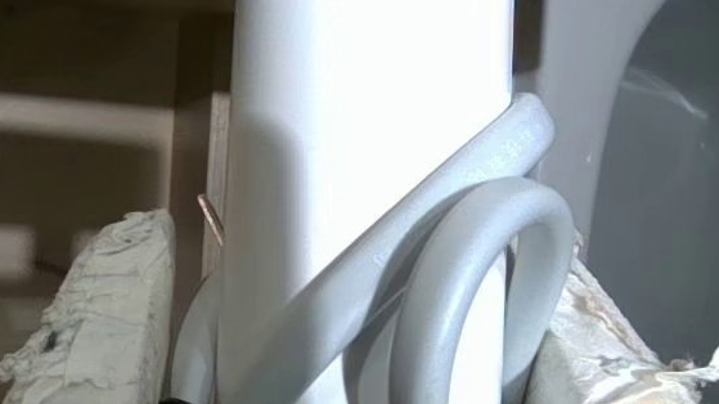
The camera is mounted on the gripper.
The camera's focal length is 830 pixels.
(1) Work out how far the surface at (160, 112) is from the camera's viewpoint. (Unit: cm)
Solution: 78.0 cm
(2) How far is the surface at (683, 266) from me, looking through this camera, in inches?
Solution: 42.5 in
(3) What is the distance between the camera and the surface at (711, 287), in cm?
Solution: 107.1 cm
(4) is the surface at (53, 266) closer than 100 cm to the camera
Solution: yes
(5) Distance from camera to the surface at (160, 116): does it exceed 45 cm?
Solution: yes
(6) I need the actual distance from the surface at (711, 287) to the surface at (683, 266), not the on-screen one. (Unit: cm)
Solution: 4.1 cm
